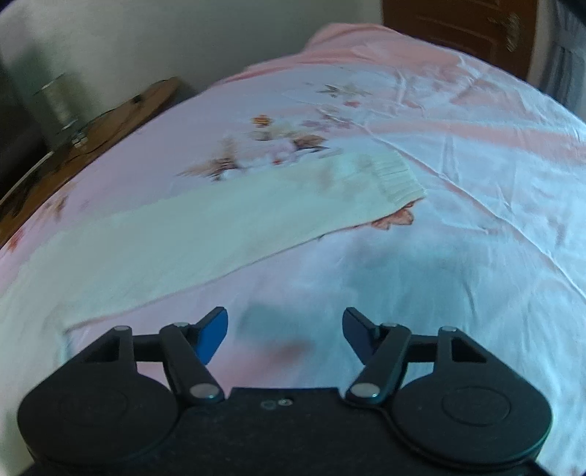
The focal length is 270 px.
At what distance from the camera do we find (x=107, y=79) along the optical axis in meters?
0.752

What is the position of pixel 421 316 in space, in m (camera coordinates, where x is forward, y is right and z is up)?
(0.170, 0.093, -0.047)

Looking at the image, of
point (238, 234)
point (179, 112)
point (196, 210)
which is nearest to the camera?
point (238, 234)

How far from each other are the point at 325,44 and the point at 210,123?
38.6 centimetres

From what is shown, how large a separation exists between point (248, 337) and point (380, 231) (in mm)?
134

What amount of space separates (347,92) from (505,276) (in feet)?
1.144

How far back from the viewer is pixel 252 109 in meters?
0.381

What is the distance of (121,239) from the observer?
0.268 m

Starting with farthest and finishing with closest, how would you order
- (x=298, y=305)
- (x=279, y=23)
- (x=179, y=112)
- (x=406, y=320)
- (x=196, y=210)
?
(x=279, y=23) → (x=179, y=112) → (x=196, y=210) → (x=298, y=305) → (x=406, y=320)

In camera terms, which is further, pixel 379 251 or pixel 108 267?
pixel 108 267

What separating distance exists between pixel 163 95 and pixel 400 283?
990 millimetres

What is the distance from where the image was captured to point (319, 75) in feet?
1.401

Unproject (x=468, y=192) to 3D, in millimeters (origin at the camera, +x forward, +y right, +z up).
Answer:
(225, 181, 57)

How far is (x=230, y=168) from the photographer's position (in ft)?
0.987

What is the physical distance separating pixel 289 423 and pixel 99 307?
0.252 metres

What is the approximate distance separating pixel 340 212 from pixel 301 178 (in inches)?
2.40

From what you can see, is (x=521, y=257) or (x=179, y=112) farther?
(x=179, y=112)

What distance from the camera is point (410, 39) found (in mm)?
447

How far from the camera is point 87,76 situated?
688 mm

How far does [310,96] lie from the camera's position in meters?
0.379

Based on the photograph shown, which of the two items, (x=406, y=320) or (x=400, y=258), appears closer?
(x=406, y=320)

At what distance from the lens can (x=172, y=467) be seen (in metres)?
0.033

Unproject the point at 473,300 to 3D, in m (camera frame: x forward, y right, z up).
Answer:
(0.167, 0.139, -0.038)
